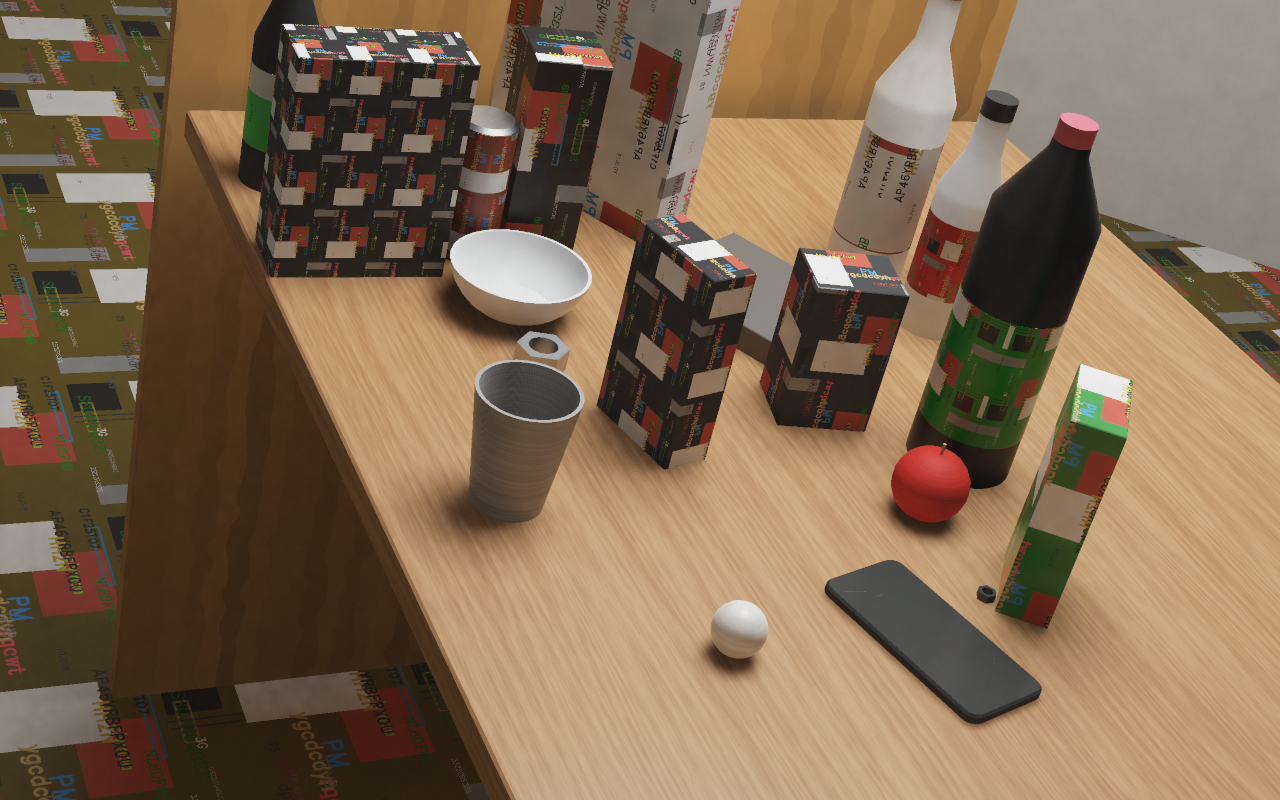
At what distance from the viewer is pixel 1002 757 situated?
1329 millimetres

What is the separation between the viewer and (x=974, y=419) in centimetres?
156.8

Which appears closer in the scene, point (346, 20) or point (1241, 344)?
point (346, 20)

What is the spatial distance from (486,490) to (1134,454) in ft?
2.00

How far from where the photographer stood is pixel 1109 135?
13.063ft

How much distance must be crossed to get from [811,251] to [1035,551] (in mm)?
320

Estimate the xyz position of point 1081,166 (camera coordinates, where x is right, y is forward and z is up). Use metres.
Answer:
(0.331, 1.477, 0.175)

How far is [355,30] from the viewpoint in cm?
160.2

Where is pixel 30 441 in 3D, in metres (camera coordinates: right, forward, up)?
(-0.827, 2.669, -0.056)

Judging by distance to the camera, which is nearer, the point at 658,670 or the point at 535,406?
the point at 658,670

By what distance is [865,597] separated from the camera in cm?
143.3

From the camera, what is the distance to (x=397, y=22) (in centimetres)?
193.7

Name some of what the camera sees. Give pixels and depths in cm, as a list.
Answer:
- bowl (519, 275): 171.5 cm

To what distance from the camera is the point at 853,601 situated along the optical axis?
1.43 m

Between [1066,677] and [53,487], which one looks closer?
[1066,677]

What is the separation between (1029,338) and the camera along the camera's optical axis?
152.6cm

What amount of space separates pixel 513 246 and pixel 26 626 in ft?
3.26

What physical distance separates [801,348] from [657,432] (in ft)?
0.47
